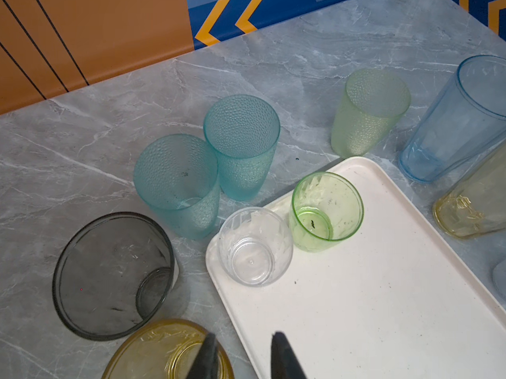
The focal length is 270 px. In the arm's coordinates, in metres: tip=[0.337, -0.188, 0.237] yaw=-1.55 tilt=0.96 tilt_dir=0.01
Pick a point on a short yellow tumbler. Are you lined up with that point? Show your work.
Short yellow tumbler: at (142, 378)
Spot straight below the gripper: (238, 349)
Offset right in the image: about -0.061 m
Offset up in the image: about -0.015 m
Image right, in the arm's axes = (cos(yaw), sin(yaw)) = (cos(-1.55), sin(-1.55)) = (0.021, -1.000)
Image up, in the arm's axes = (-sin(yaw), cos(yaw)) = (1.000, 0.021)
Move = offset right * image right + offset up * image up = -0.061 * (0.021, -1.000) + (-0.015) * (1.000, 0.021) = (-0.016, 0.061) m
Target = tip + move = (0.337, -0.188) + (-0.016, 0.061) = (0.321, -0.127) m
Length of the move = sqrt((-0.016)^2 + 0.061^2) = 0.063 m
Lined up (within 0.02 m)? 0.063 >= 0.02, so no
